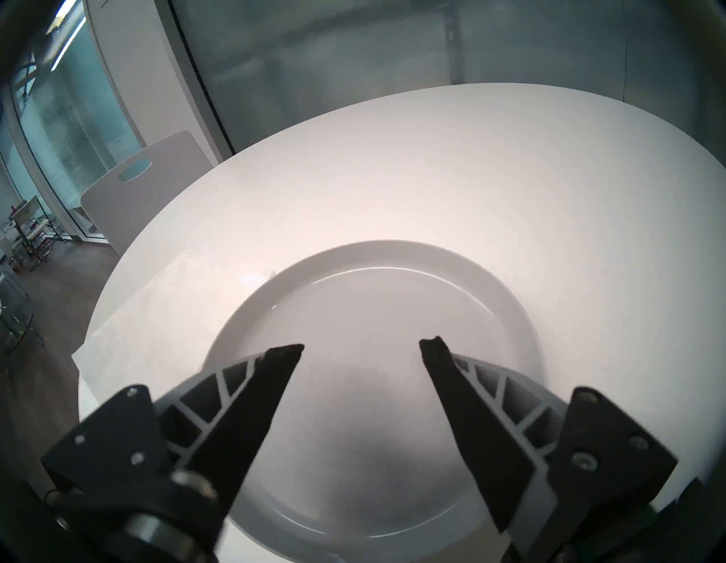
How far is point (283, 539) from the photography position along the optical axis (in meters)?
0.098

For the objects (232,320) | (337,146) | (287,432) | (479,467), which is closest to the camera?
(479,467)

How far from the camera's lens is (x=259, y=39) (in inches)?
30.54

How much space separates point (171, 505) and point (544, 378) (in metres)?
0.140

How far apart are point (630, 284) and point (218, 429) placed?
0.231m

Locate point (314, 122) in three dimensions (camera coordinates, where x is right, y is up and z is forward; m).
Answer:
(-0.103, 0.350, 0.612)

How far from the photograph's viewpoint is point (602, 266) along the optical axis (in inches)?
6.52

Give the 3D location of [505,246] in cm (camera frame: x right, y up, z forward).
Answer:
(10.9, 2.1, 20.0)

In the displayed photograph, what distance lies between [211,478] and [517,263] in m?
0.203

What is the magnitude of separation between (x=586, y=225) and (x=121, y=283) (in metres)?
0.482

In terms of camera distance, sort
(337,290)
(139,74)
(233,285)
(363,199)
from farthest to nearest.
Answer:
(139,74)
(363,199)
(233,285)
(337,290)

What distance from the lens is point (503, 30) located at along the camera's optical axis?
55.5cm

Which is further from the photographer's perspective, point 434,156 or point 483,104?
point 483,104

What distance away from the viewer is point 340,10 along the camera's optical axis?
2.147 ft

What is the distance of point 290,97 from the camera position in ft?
2.963

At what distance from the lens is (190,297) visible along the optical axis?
24.1 centimetres

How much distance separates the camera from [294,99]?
0.901m

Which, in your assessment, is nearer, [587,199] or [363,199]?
[587,199]

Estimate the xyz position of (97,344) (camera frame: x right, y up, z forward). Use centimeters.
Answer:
(-25.5, -6.8, 22.5)

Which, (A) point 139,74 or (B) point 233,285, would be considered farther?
(A) point 139,74

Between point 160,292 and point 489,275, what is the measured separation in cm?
29.7

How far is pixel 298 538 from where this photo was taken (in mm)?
100

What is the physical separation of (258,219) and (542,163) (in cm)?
32.6
